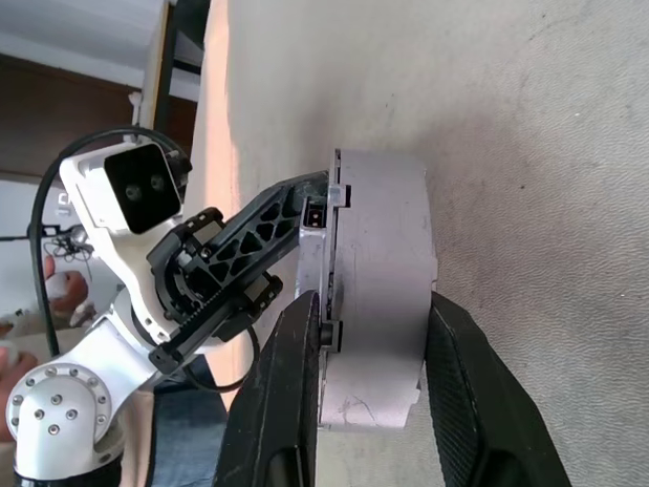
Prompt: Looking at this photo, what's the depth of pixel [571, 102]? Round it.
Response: I'd estimate 5 in.

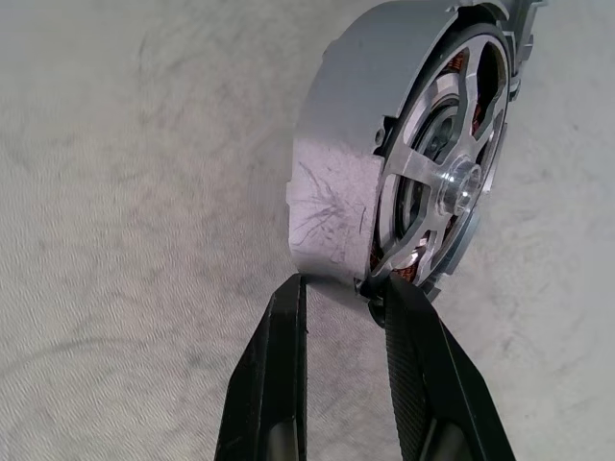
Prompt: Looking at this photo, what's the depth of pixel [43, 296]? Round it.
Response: I'd estimate 6 in.

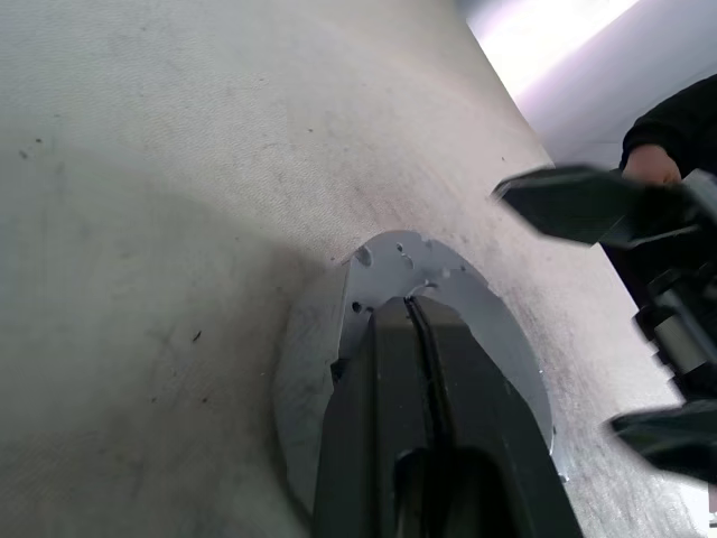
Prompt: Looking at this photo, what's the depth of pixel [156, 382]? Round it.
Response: I'd estimate 4 in.

